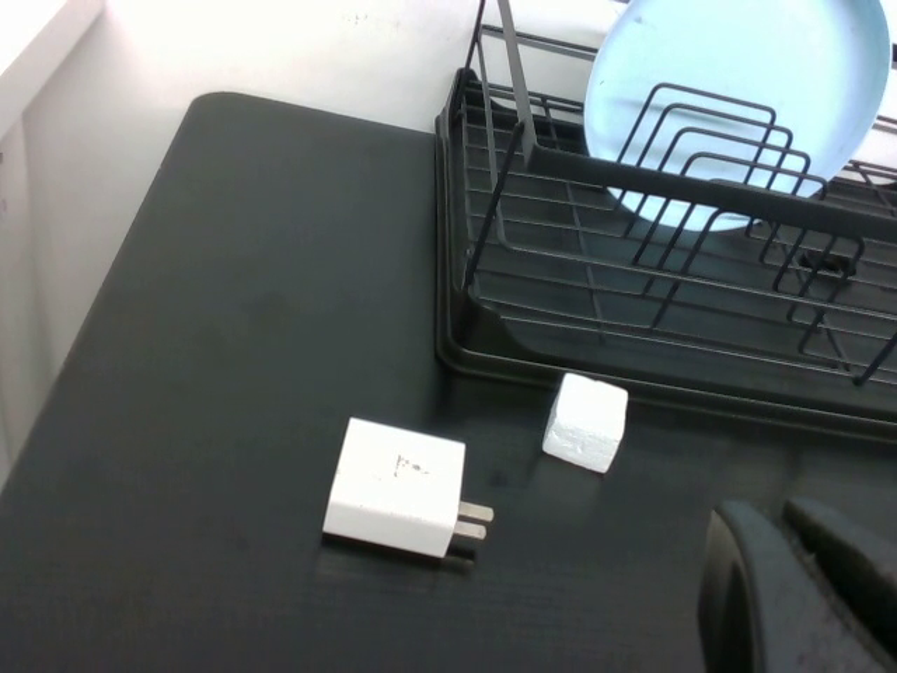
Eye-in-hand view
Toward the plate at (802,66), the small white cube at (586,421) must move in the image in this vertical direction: up.
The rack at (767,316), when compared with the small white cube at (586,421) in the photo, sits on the right.
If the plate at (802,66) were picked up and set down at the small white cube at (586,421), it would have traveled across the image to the left.
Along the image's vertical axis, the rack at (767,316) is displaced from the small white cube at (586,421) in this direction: up.
